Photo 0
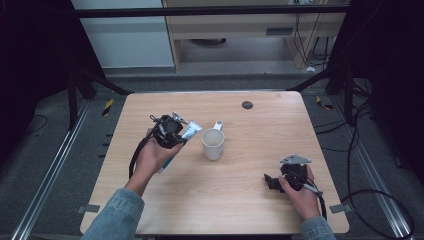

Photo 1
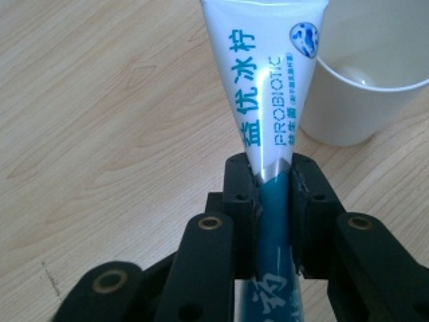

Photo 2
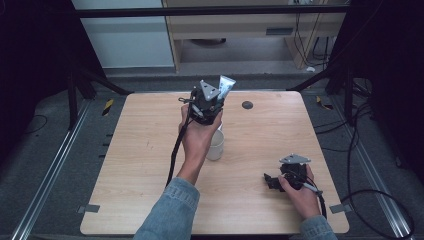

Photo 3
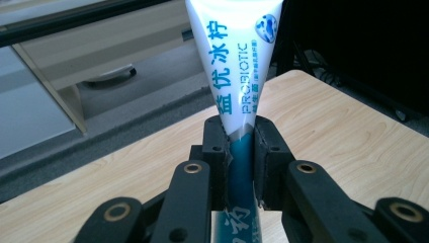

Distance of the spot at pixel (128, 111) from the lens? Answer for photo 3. 151.1 cm
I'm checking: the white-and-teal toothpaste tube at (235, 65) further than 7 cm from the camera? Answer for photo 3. Yes
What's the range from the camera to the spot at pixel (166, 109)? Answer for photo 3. 148.1 cm
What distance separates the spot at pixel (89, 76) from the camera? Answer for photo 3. 124.4 cm
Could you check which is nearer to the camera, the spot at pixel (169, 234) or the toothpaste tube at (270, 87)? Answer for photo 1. The toothpaste tube at (270, 87)
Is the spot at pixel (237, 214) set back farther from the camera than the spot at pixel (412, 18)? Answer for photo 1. No
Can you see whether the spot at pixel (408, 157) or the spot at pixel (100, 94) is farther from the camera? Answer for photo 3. The spot at pixel (100, 94)
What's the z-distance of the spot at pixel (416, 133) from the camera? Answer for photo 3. 37.5 cm
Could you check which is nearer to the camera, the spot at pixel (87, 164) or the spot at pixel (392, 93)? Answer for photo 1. The spot at pixel (392, 93)
